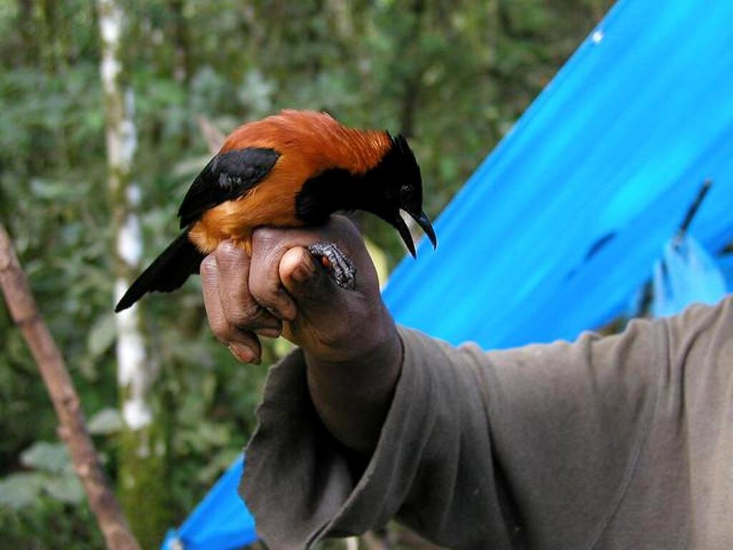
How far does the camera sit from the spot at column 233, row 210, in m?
0.650 meters or so.

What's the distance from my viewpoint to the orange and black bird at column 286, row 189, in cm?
Looks like 65.0 centimeters.

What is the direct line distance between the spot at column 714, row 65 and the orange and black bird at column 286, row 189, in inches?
About 11.4 inches, straight-line.

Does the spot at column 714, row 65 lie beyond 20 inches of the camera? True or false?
true

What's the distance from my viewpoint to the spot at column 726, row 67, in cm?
Maybe 78.3 centimeters.

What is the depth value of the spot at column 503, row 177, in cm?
79.8 centimeters.

